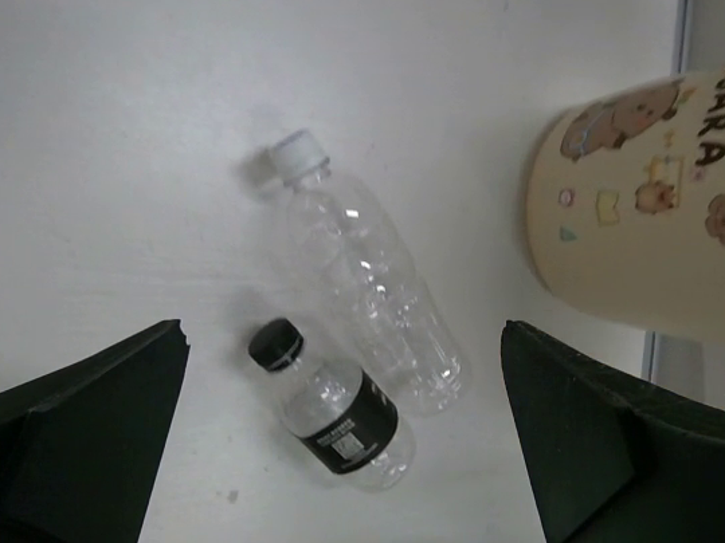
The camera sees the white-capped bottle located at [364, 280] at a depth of 340 millimetres.
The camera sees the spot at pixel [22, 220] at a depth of 275 millimetres.
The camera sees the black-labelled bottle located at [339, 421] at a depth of 319 millimetres.
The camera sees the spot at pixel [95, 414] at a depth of 100 millimetres.
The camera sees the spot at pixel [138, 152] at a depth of 302 millimetres.
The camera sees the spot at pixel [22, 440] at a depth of 78 millimetres.
